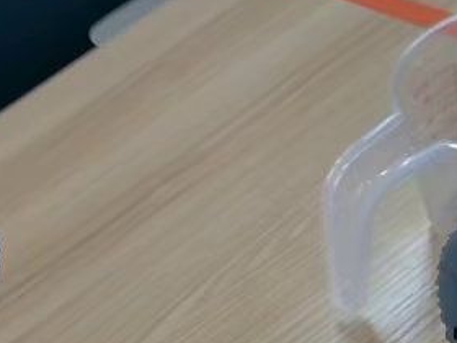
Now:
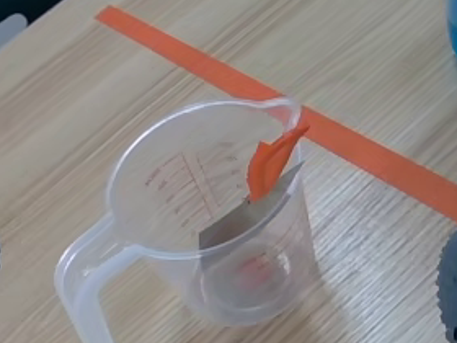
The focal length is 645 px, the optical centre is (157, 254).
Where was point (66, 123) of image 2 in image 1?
[251, 69]
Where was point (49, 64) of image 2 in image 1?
[223, 16]
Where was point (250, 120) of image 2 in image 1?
out of view
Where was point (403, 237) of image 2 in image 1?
out of view
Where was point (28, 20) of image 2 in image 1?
out of view
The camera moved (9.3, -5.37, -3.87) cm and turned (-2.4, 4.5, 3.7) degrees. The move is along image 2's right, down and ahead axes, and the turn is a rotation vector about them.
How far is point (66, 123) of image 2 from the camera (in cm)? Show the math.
Match in image 1: (251, 69)
Lens distortion: small
Without the rotation = (251, 69) rotated by (2.4, -4.5, -3.7) degrees = (188, 37)
Parallax in x = 188 - 66 = 122 px
Pixels from centre = 188 - 157 = 31 px
Depth = (focal length × move right - pixels from centre × move ahead) / parallax = (645 × 9.3 - 31 × (-3.87)) / 122 = (5998.5 - (-119.97)) / 122 = 6118.47 / 122 = 50.2 cm
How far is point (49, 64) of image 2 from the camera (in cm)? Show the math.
Match in image 1: (223, 16)
Lens distortion: small
Without the rotation = (223, 16) rotated by (2.4, -4.5, -3.7) degrees = (156, -16)
Parallax in x = 156 - 49 = 107 px
Pixels from centre = 156 - 157 = -1 px
Depth = (focal length × move right - pixels from centre × move ahead) / parallax = (645 × 9.3 - (-1) × (-3.87)) / 107 = (5998.5 - 3.87) / 107 = 5994.63 / 107 = 56.0 cm
